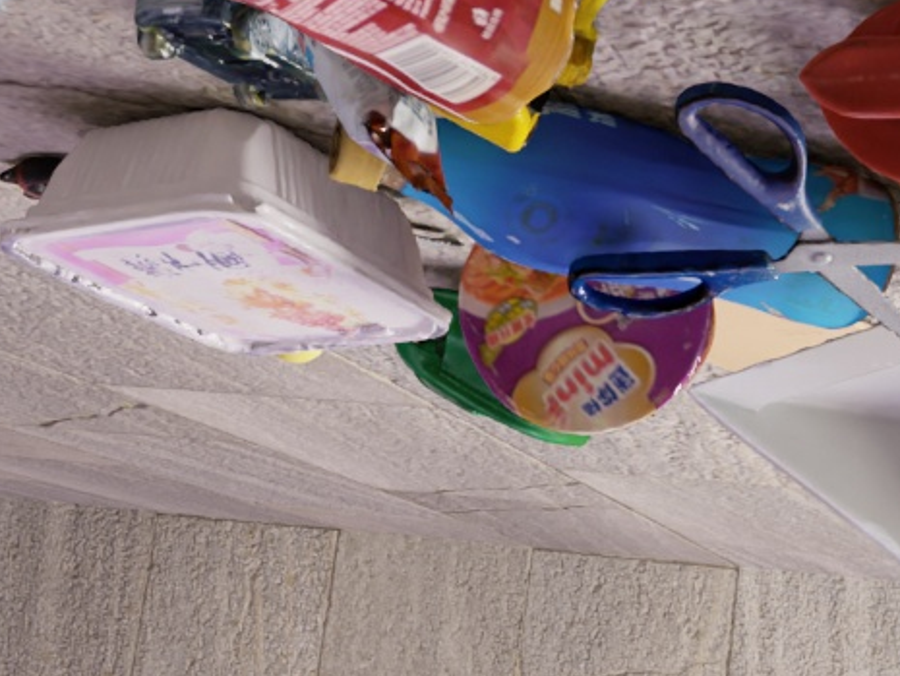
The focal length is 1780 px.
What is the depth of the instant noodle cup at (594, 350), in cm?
80.1
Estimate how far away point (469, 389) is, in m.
0.973
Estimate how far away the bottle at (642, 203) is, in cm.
67.8
